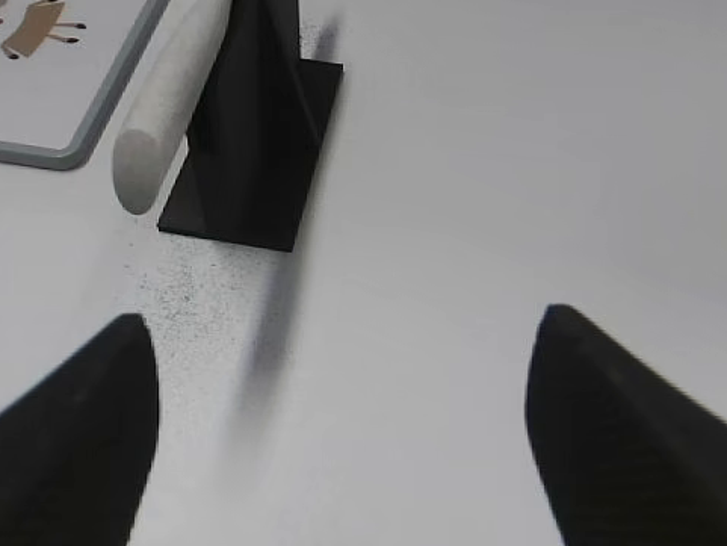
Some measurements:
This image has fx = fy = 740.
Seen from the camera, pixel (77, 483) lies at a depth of 9.0 cm.
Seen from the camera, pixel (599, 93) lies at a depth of 49.8 cm.
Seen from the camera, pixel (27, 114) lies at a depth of 46.1 cm.
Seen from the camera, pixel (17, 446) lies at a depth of 8.1 cm.
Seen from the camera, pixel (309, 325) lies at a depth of 39.1 cm.
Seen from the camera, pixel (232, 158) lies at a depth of 37.2 cm.
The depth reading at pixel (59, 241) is 41.5 cm.
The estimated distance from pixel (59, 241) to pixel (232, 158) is 11.9 cm.
